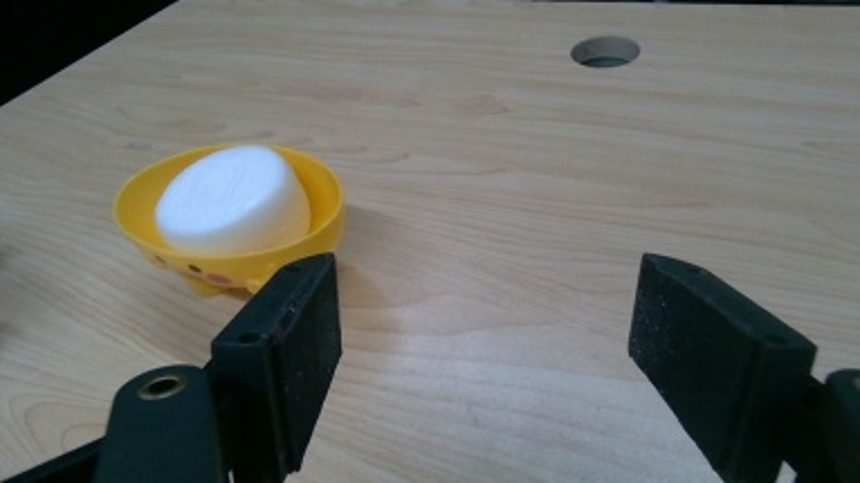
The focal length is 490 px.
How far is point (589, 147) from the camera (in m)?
0.29
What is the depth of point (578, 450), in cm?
18.1
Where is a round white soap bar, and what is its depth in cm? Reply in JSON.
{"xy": [234, 210], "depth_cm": 20.6}
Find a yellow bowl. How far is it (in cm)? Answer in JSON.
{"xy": [214, 272], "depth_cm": 20.7}
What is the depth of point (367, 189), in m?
0.30
